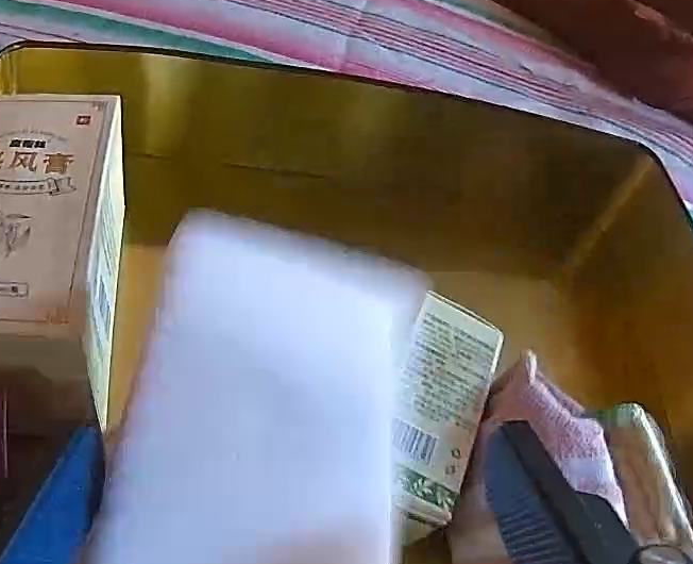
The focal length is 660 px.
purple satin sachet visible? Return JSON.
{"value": false}
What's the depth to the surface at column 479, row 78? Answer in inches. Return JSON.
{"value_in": 14.0}
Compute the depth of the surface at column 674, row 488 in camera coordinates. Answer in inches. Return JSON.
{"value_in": 6.9}
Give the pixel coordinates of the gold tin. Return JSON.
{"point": [641, 262]}
